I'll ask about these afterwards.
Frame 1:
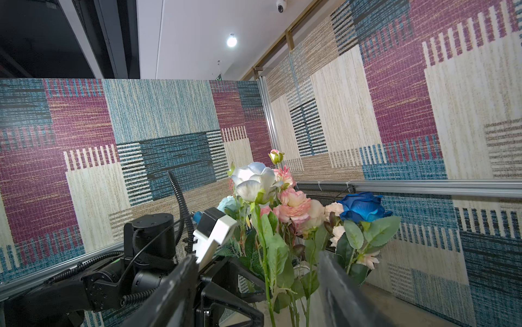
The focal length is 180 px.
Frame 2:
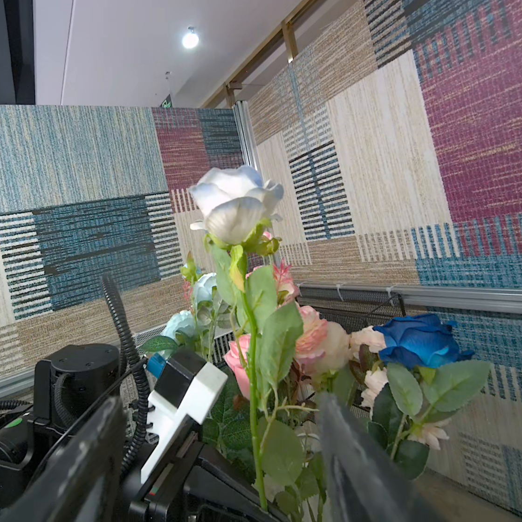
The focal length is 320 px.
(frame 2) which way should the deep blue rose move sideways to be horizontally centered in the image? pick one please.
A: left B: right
A
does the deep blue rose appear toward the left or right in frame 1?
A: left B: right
B
